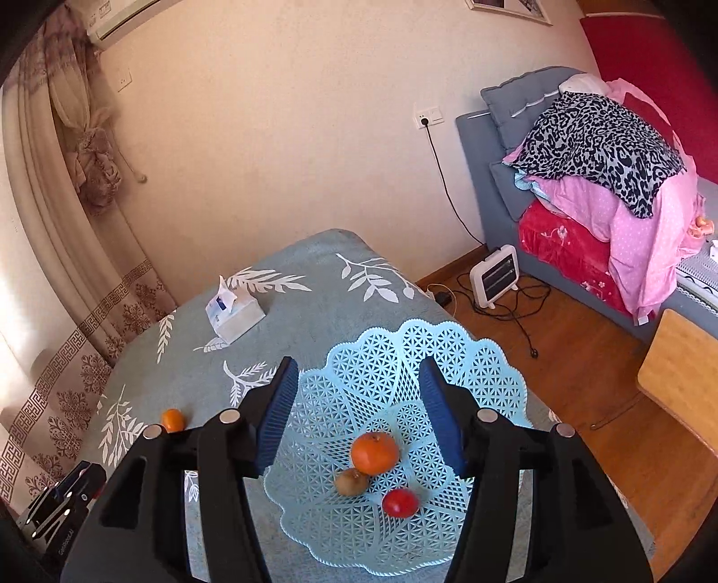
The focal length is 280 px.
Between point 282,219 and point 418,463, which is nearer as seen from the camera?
point 418,463

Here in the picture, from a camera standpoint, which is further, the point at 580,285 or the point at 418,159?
the point at 418,159

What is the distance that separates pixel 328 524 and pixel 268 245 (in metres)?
1.209

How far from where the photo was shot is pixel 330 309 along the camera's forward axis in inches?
17.00

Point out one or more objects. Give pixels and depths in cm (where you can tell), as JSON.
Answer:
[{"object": "basket", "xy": [404, 358], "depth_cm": 26.3}, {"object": "wooden stool", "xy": [682, 372]}, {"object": "small heater", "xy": [496, 276], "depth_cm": 123.6}]

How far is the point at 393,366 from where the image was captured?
267 millimetres

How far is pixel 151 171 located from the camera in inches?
35.53

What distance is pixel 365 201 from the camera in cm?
128.7

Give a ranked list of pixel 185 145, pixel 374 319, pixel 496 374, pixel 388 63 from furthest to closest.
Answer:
pixel 388 63 > pixel 185 145 > pixel 374 319 > pixel 496 374

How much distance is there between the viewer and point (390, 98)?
109.5 cm

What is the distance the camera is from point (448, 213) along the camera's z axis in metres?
1.450

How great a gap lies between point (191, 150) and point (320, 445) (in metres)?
1.251

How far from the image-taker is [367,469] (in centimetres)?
18.4

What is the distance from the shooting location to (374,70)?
101.0 centimetres

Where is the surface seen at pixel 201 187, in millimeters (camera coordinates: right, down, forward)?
(-683, -473, 1024)

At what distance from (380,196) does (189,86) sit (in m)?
1.092

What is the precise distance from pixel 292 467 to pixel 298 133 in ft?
4.047

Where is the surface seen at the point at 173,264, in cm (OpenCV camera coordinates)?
(-86.9, -14.1, 111.2)
